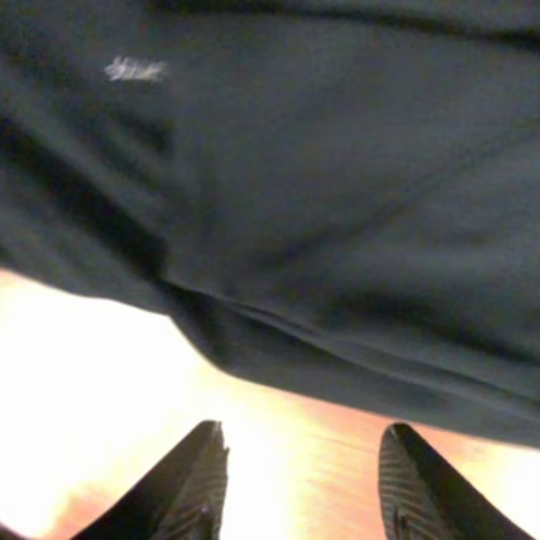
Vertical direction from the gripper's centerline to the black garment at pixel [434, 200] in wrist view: Up.
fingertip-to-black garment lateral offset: Right: 2 inches.
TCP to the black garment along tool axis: 5 inches.
